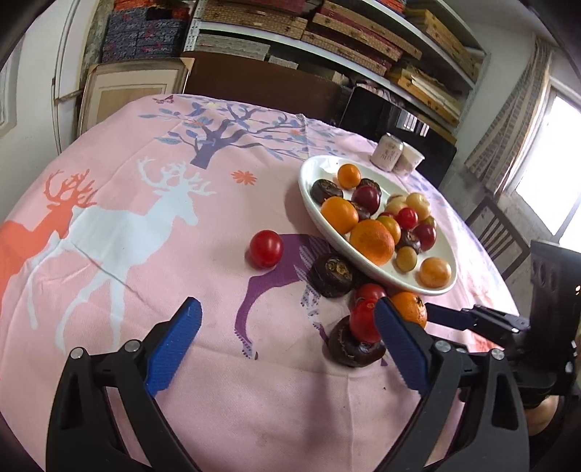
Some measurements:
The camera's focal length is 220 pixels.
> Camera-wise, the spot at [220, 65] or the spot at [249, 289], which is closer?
spot at [249, 289]
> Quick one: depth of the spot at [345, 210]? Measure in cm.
21.8
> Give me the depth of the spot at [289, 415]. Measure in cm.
10.8
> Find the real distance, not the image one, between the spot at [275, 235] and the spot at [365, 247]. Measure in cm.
8.2
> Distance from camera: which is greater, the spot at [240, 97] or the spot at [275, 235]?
spot at [240, 97]
